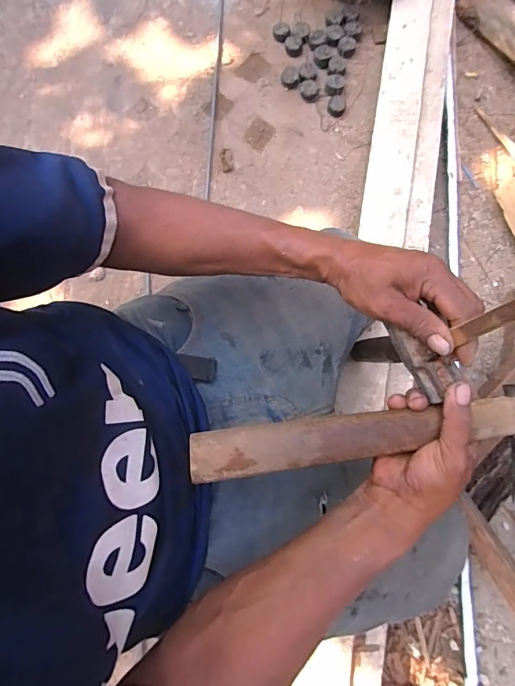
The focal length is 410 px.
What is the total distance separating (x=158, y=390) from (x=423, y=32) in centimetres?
79.1

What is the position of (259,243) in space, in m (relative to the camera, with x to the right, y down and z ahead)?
(0.003, -0.088, 0.351)

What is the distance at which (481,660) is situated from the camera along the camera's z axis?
67.8 centimetres

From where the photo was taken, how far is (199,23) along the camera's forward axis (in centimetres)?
79.6

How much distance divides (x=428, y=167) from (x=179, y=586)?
689 mm

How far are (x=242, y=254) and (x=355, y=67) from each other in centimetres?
65.6

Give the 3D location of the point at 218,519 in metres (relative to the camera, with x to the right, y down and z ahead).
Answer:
(-0.037, 0.174, 0.448)

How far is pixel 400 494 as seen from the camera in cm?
35.5

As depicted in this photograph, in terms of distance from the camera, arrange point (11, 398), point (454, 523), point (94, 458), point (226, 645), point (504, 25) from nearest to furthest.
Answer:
1. point (11, 398)
2. point (94, 458)
3. point (226, 645)
4. point (454, 523)
5. point (504, 25)

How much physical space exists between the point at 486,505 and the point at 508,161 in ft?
2.022

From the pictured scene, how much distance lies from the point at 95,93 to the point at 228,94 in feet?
0.864

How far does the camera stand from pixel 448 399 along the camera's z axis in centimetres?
34.4

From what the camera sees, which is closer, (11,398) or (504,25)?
(11,398)

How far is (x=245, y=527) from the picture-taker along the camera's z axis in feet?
1.481

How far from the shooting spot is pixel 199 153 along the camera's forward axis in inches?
30.51

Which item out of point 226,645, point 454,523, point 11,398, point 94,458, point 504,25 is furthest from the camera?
point 504,25

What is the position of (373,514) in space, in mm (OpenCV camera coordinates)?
(98, 141, 361)

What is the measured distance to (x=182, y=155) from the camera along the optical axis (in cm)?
77.6

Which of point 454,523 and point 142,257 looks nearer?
point 142,257

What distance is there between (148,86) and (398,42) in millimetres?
495

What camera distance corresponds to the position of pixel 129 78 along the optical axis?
802 mm

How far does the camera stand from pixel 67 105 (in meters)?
0.796

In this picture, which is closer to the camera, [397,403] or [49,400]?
[49,400]
